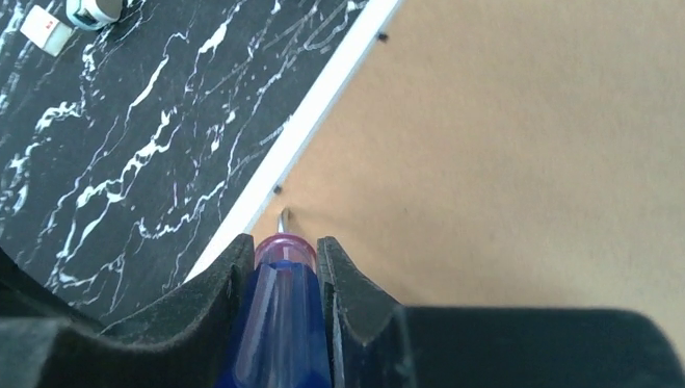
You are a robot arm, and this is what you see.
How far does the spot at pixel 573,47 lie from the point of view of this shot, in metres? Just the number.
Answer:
0.216
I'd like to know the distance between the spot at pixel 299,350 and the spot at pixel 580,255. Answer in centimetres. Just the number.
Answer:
14.3
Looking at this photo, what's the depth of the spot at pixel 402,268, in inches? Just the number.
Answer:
8.8
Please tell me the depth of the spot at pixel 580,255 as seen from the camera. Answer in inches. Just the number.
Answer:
7.7
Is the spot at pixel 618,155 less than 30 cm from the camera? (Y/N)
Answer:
Y
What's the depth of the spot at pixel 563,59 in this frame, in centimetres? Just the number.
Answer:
21.6
